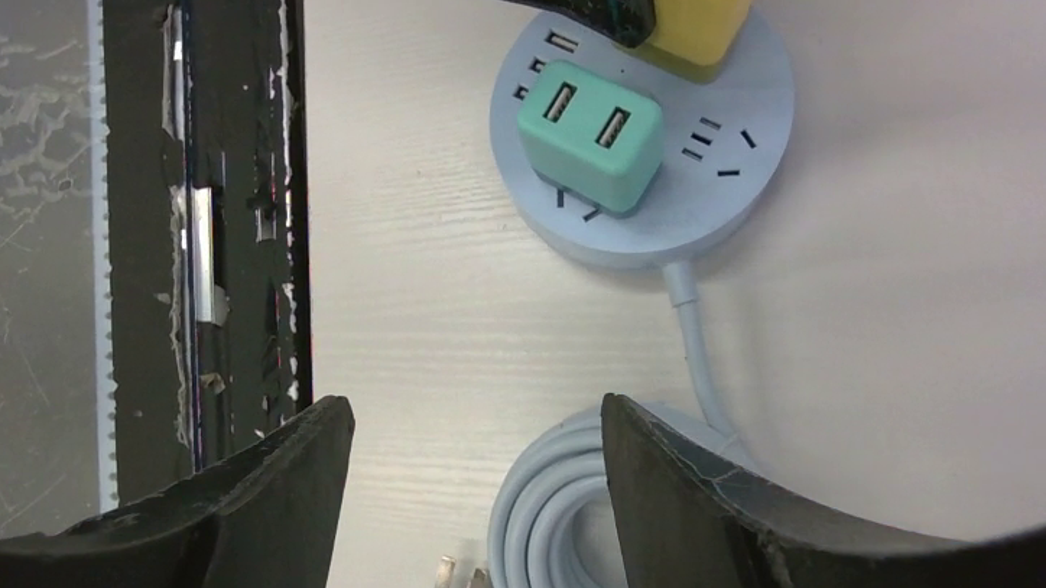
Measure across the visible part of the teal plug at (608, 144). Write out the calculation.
Real size ≈ 4.7 cm
Endpoints: (522, 102), (657, 168)
Apparent size = √((657 − 522)² + (168 − 102)²) = 150 px
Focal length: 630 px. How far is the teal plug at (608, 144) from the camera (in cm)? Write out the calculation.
Distance from the camera = focal length × real size / apparent size = 630 × 4.7 / 150 = 19.7 cm
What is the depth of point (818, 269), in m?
0.236
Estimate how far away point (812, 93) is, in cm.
23.7
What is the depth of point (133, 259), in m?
0.332
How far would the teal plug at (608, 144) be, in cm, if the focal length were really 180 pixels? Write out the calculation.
Distance from the camera = focal length × real size / apparent size = 180 × 4.7 / 150 = 5.6 cm
